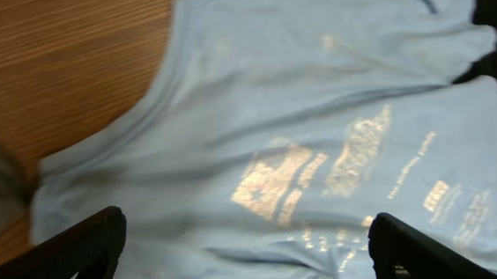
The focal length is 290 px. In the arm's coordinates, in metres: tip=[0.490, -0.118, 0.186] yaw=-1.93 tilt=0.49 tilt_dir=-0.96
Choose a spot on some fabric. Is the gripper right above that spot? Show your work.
Fabric: at (302, 128)
Where the gripper would land: (191, 145)
Error right in the image ≈ 0.118 m
Error up in the image ≈ 0.015 m
Image right, in the arm's axes = (cos(yaw), sin(yaw)) = (cos(-1.93), sin(-1.93)) = (-0.352, -0.936)
Image up, in the arm's axes = (-sin(yaw), cos(yaw)) = (0.936, -0.352)
Move = error right * image right + error up * image up = 0.118 * (-0.352, -0.936) + 0.015 * (0.936, -0.352) = (-0.027, -0.116) m
Target = tip + move = (0.490, -0.118) + (-0.027, -0.116) = (0.463, -0.234) m
Distance to move = sqrt((-0.027)^2 + (-0.116)^2) = 0.119 m
Lined up (within 0.02 m)? 0.119 >= 0.02, so no
